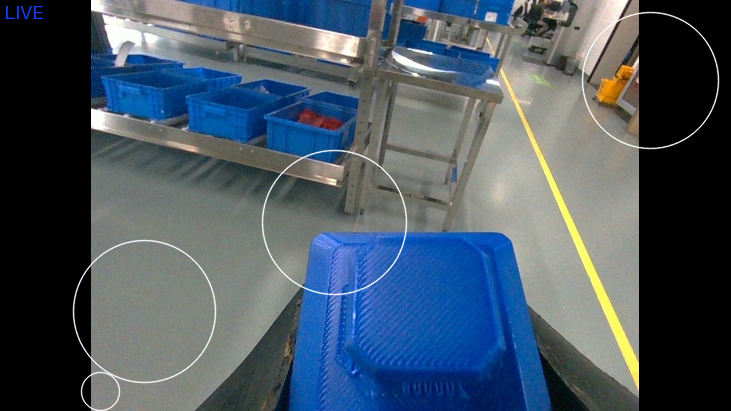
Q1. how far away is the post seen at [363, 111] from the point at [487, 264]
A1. 154.1 cm

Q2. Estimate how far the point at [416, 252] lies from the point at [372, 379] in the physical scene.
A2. 2.5 cm

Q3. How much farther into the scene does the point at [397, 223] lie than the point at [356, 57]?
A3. 58.2 cm

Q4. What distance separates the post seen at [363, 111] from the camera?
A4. 153.8 cm

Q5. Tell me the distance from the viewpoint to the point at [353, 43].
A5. 127.4 cm

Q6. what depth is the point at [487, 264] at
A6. 7.1 cm

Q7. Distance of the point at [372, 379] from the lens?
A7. 6.1 cm

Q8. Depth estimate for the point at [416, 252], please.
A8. 7.1 cm

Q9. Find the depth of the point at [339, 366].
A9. 6.2 cm

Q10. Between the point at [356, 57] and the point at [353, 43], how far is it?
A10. 5.5 cm

